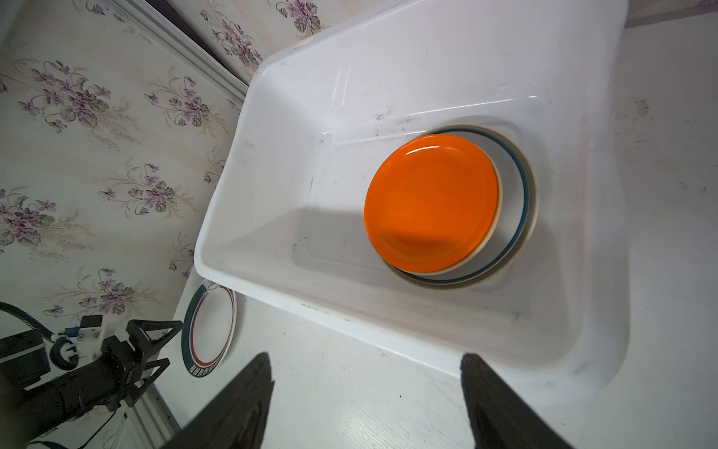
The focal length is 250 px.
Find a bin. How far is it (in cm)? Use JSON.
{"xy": [295, 218], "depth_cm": 45.9}
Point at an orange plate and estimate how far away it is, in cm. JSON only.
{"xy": [431, 205], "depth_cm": 28.5}
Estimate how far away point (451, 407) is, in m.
0.268
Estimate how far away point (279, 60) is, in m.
0.369
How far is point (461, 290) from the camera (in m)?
0.295
